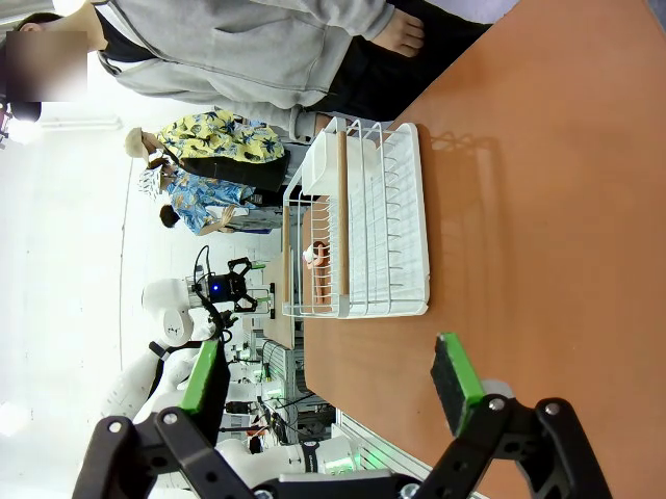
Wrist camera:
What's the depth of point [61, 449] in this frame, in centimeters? 346.7
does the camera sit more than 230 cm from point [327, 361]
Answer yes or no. no
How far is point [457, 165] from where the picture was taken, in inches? 19.7
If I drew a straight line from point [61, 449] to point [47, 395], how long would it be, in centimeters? 75.1
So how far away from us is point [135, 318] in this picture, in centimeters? 402.5
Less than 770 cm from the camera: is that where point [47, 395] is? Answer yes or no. yes
